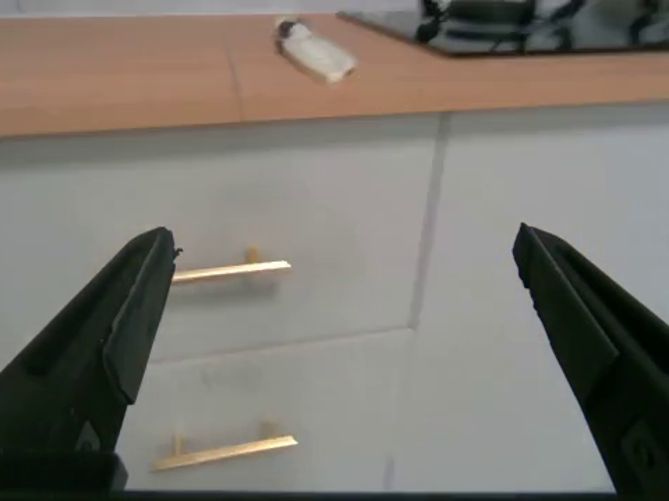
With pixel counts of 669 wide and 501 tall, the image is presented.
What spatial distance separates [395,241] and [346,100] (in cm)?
15.6

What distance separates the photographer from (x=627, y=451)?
0.086m

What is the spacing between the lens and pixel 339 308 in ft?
1.574

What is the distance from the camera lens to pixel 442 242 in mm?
474

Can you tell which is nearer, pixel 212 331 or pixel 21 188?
pixel 21 188

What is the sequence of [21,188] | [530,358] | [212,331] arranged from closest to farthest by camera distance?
[21,188]
[212,331]
[530,358]

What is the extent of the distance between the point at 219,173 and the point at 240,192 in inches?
0.97

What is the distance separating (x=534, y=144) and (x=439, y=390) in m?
0.331

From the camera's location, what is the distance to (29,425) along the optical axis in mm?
65

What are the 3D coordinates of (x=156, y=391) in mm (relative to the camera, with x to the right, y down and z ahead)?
(-186, 148, 466)

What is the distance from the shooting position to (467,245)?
487 millimetres

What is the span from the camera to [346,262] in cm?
45.0

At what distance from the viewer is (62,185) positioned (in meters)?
0.331

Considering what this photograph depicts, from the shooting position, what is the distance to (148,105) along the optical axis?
322 millimetres

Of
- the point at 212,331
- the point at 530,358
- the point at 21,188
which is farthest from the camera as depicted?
the point at 530,358

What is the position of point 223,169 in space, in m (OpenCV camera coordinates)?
(-0.089, -0.066, 0.362)

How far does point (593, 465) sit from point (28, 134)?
39.49 inches

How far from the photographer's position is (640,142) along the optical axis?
0.478m

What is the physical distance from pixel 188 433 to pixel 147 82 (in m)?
0.379

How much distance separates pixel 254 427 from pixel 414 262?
27.5 cm

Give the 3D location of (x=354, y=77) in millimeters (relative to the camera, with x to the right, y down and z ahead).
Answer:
(16, -143, 376)

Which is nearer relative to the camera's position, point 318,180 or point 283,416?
point 318,180

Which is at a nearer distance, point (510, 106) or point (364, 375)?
point (510, 106)
